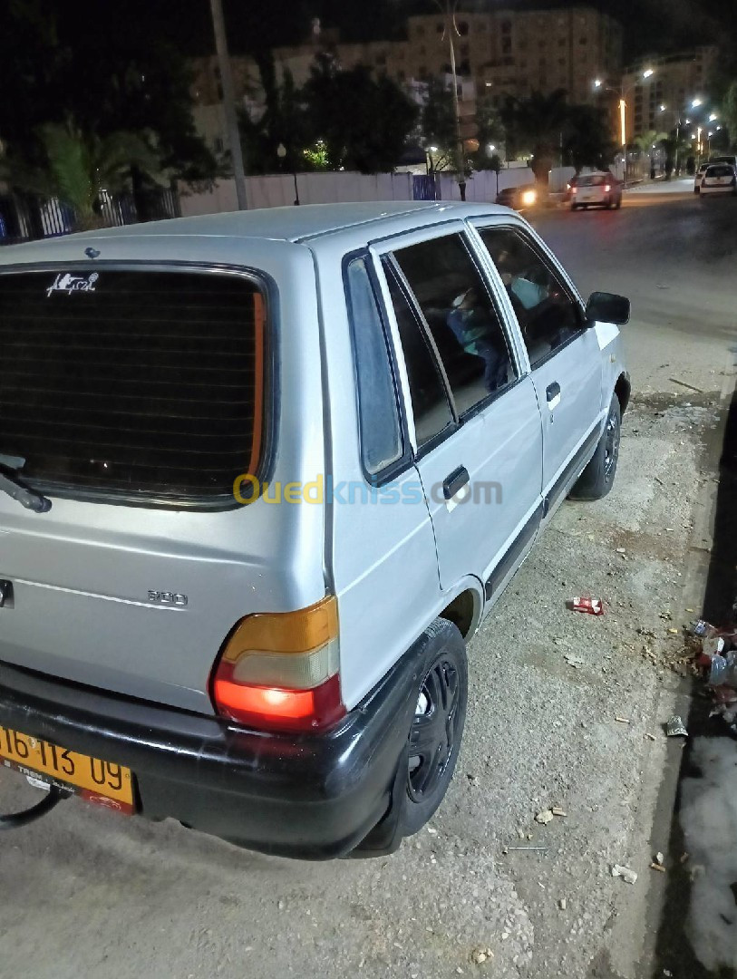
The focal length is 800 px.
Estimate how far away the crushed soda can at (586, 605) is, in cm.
382.4
